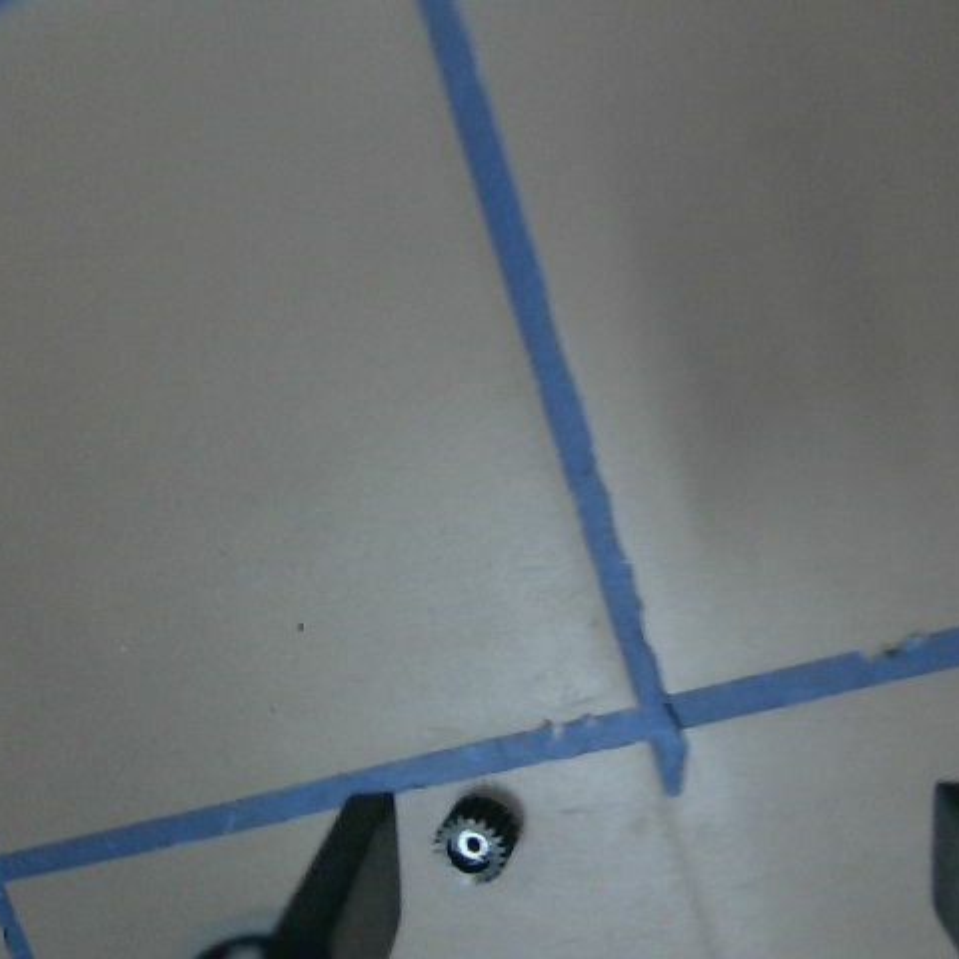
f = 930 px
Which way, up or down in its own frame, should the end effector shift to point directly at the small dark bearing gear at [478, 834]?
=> down
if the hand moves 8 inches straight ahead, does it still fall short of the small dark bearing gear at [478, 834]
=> no
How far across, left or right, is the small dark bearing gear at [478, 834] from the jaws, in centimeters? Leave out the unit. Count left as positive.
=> 4.8
